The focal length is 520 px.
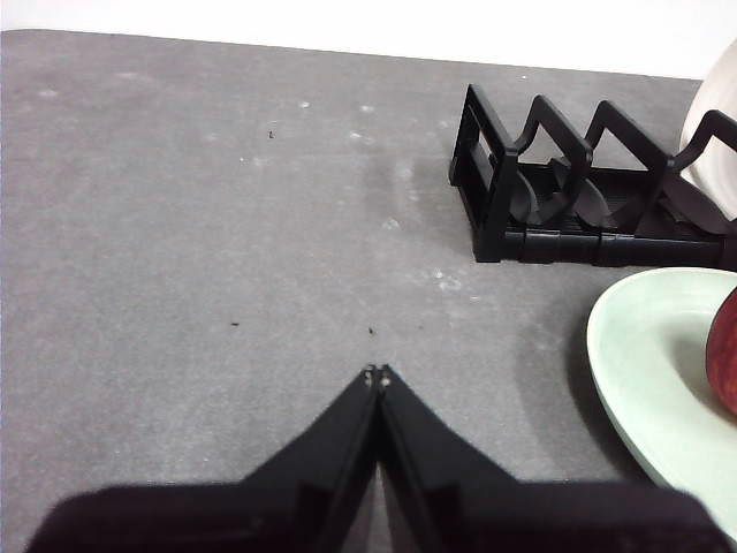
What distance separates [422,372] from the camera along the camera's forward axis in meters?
0.26

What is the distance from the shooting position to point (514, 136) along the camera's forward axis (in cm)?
51.5

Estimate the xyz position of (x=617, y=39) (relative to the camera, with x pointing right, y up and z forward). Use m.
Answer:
(0.325, 0.321, 0.708)

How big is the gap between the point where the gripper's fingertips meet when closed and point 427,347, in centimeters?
14.6

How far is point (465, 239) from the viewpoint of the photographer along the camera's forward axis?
0.36 m

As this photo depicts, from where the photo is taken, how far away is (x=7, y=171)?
1.202 feet

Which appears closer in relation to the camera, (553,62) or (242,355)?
(242,355)

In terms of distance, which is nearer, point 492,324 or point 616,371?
point 616,371

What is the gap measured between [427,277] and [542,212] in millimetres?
94

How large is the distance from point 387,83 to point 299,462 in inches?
22.36

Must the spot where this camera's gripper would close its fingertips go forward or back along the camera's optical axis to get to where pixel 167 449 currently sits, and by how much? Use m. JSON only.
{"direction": "forward", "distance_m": 0.082}

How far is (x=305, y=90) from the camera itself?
551 millimetres

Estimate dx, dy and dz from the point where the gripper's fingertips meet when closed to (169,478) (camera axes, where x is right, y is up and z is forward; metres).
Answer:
(-0.081, -0.052, 0.073)

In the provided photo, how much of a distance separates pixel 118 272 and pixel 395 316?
0.16 m

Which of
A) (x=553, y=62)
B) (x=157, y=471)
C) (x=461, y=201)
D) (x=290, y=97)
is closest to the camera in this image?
(x=157, y=471)

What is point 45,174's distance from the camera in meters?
0.37

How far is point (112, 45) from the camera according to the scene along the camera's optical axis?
0.60 meters

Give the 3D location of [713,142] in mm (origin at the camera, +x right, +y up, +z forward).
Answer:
(264, 106, 412)

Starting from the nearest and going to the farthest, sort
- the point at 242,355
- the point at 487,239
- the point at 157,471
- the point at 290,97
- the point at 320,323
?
the point at 157,471 < the point at 242,355 < the point at 320,323 < the point at 487,239 < the point at 290,97

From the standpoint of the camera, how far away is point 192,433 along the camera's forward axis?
22.2 cm

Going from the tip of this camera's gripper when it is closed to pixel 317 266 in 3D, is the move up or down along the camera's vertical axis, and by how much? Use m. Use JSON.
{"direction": "up", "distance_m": 0.033}

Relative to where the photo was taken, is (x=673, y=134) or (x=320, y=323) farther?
(x=673, y=134)

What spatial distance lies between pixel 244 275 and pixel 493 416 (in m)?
0.16

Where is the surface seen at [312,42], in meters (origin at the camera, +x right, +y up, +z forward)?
(-0.082, 0.300, 0.669)

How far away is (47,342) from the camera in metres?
0.25

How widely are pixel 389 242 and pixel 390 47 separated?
0.43 m

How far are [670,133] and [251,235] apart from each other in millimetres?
476
